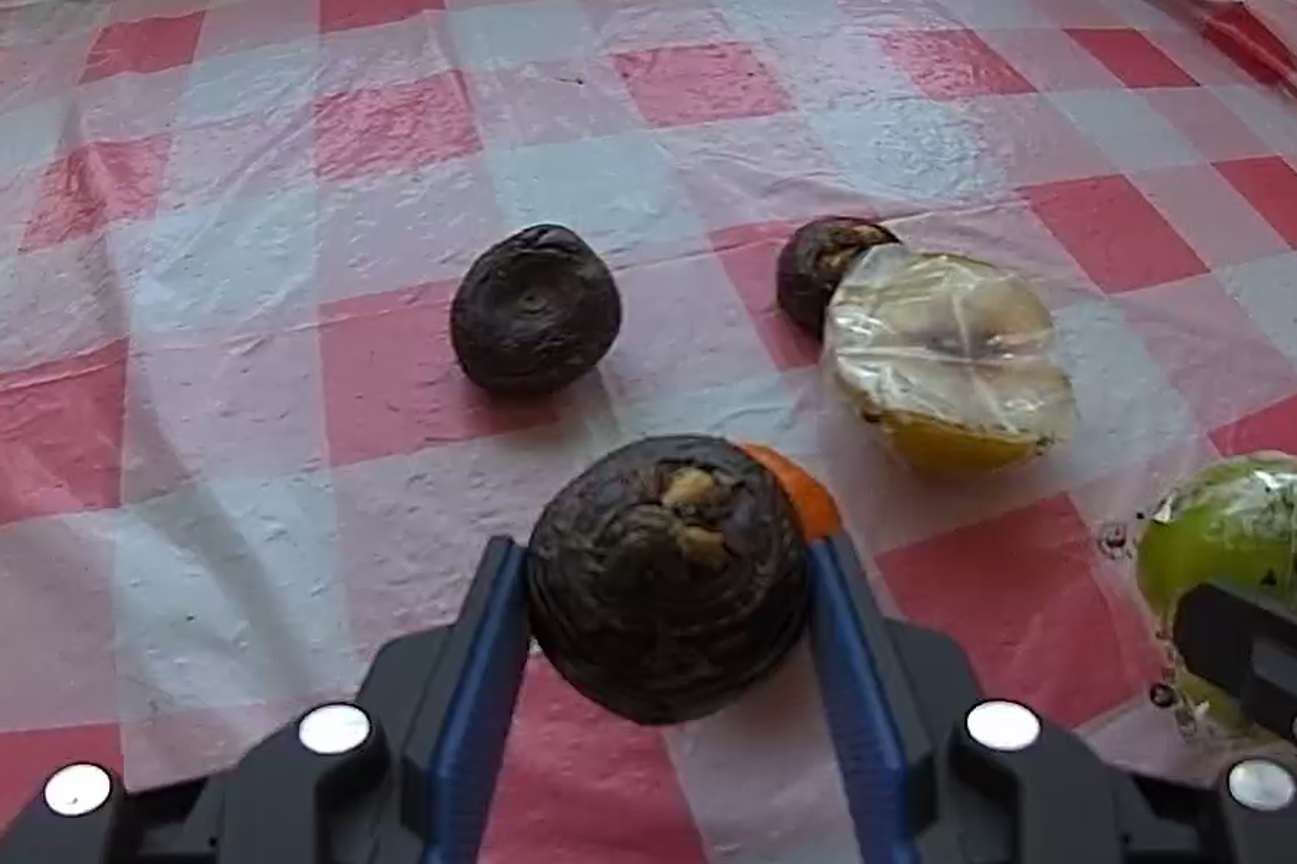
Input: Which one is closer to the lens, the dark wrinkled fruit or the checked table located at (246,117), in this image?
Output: The dark wrinkled fruit.
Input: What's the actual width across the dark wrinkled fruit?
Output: About 36 mm.
